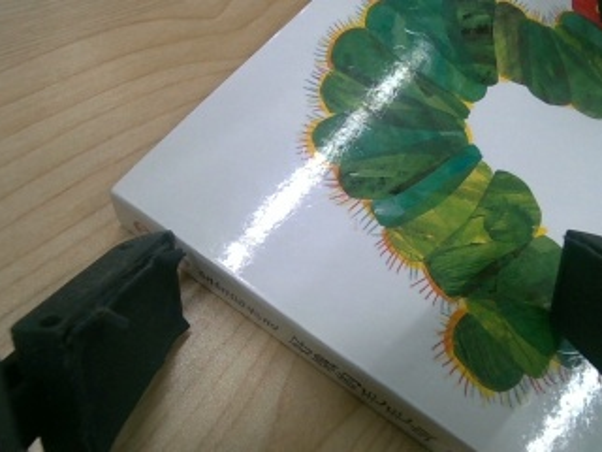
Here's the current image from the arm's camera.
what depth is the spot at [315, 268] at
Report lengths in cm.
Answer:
about 9.4cm
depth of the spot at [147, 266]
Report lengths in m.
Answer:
about 0.072m
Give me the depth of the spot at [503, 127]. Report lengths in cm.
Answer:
about 10.5cm
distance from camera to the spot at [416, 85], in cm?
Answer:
about 10.7cm
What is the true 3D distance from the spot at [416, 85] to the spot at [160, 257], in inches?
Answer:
about 3.1in
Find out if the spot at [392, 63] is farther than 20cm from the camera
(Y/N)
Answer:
N
